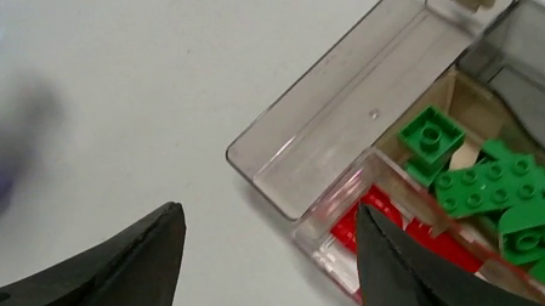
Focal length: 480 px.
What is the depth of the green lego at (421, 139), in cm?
31.4
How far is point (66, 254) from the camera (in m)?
0.401
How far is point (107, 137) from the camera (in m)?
0.439
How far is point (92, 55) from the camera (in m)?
0.482
